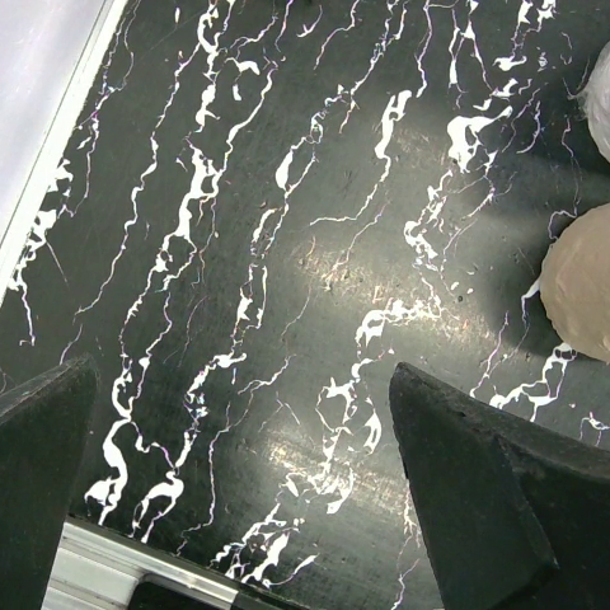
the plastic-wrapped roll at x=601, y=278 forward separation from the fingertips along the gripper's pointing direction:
4.8 inches
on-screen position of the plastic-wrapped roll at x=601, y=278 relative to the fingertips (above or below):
Above
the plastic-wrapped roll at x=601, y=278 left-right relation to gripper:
Right
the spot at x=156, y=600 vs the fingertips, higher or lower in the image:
Lower
